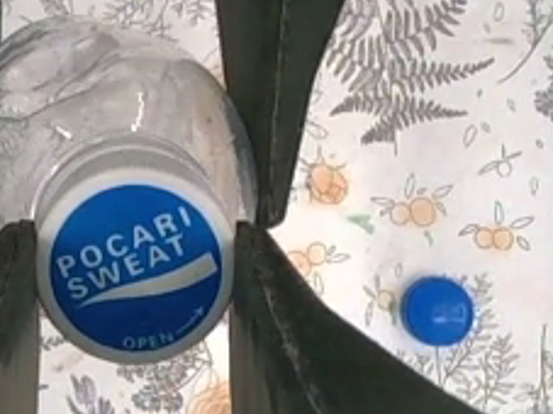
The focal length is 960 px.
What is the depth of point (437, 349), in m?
0.423
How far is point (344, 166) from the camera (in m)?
0.441
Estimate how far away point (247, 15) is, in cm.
18.7
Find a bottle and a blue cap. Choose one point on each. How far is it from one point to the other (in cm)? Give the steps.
Bottle: at (164, 198), depth ≈ 13.6 cm
Blue cap: at (434, 308), depth ≈ 41.7 cm
Difference in the image plane ≈ 14.0 cm
Depth difference = 41.7 − 13.6 = 28.1 cm
Distance = √(difference in the image plane² + depth difference²) = √(14.0² + 28.1²) = 31.4 cm
